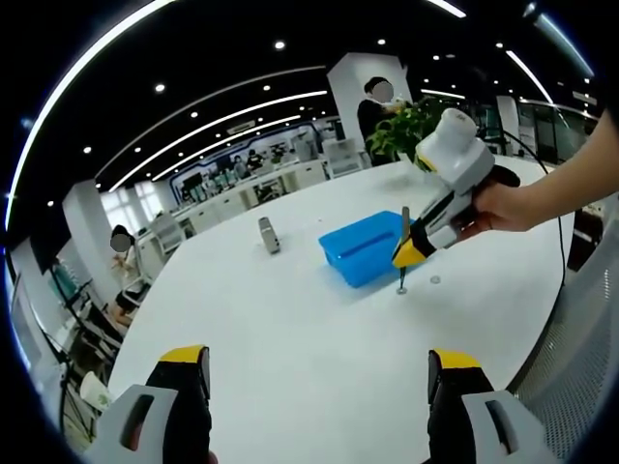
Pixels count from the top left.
**Question:** Which one is farther, camera-wise: the washer at (435, 280) or the tweezers at (405, 222)? Format: JSON
**Answer:** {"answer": "washer"}

**Question:** Compare the depth of the spot at (253, 109) and the spot at (300, 337); which is closer to the camera? Format: JSON
**Answer:** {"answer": "spot at (300, 337)"}

**Question:** How much distance separates the camera from the spot at (247, 305)? Use mm. Format: JSON
**Answer:** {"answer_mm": 350}

